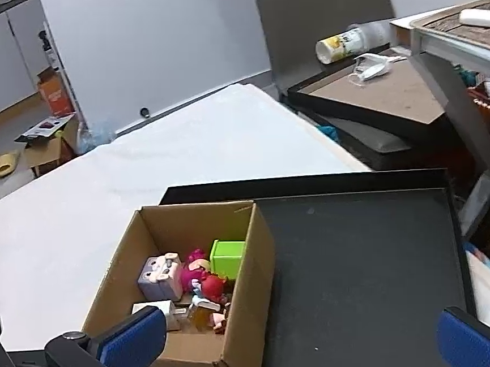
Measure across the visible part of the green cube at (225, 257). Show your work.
Physical size ≈ 4.3 cm
Endpoints: (221, 276), (229, 240)
Apparent size = √((229 - 221)² + (276 - 240)²) = 37 px
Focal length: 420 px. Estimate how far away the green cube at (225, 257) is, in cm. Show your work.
Distance = focal length · physical size / apparent size = 420 · 4.3 / 37 = 48.8 cm
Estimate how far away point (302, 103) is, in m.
0.864
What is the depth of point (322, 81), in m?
0.943
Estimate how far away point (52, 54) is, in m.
1.661
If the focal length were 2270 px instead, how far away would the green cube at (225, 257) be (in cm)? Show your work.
Distance = focal length · physical size / apparent size = 2270 · 4.3 / 37 = 263.8 cm
